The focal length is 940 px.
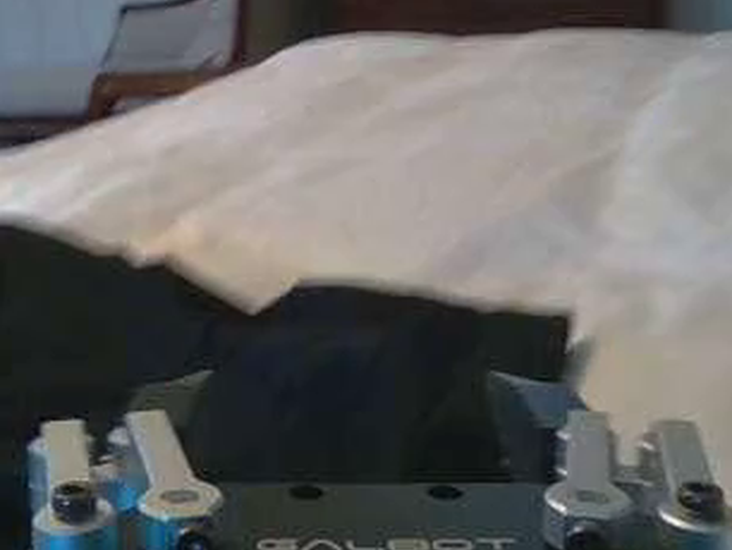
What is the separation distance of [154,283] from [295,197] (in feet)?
0.80

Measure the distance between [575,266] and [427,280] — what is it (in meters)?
0.09

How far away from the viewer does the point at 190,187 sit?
0.73 m

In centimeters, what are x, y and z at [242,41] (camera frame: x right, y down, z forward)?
(-42.3, -80.2, 314.5)

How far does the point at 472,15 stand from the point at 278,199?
2558 millimetres

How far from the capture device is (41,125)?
3464 mm

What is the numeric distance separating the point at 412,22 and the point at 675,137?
2.53 m

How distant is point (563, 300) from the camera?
50.8 cm

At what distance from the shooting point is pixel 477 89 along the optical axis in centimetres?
104.5

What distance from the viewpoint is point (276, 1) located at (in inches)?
126.37

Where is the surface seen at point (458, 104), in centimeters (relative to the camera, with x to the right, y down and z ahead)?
(9.6, -18.0, 97.8)

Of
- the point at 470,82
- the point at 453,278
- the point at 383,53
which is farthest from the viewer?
the point at 383,53

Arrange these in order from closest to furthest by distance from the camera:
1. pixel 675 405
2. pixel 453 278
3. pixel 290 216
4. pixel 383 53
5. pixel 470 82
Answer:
pixel 675 405 < pixel 453 278 < pixel 290 216 < pixel 470 82 < pixel 383 53

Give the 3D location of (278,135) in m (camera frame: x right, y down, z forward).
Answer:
(-0.085, -0.136, 0.900)

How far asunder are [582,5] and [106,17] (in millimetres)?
2205

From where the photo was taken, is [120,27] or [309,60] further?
[120,27]

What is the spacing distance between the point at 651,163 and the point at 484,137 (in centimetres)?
16.8

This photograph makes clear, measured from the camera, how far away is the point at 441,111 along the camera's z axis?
37.70 inches

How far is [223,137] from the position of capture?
2.944 ft

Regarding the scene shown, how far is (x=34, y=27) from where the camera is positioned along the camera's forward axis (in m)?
4.24

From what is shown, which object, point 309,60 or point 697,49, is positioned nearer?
point 697,49

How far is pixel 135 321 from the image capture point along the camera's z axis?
1.425ft

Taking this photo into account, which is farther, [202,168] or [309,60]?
[309,60]
